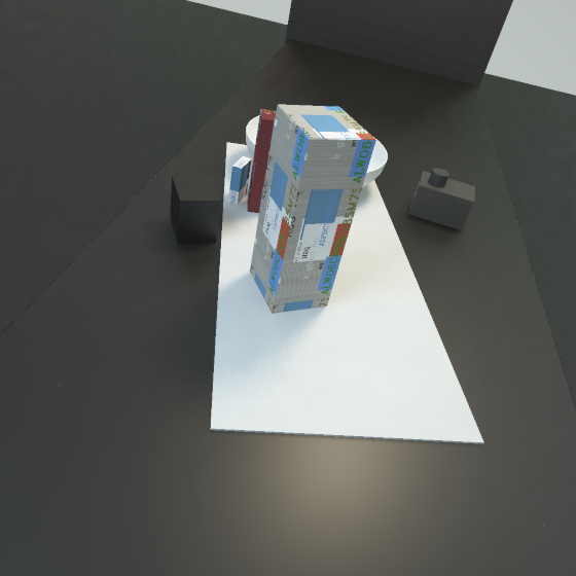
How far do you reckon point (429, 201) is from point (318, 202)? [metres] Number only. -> 0.320
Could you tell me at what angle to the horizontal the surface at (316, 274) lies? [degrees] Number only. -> 90
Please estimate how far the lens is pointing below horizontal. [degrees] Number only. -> 38
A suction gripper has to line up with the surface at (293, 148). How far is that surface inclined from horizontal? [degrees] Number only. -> 90
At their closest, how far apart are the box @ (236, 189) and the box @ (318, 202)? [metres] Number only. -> 0.136
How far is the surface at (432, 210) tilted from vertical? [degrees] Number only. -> 0
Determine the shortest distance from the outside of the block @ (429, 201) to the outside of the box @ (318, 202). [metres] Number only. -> 0.230
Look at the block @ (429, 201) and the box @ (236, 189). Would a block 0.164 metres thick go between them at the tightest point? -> yep
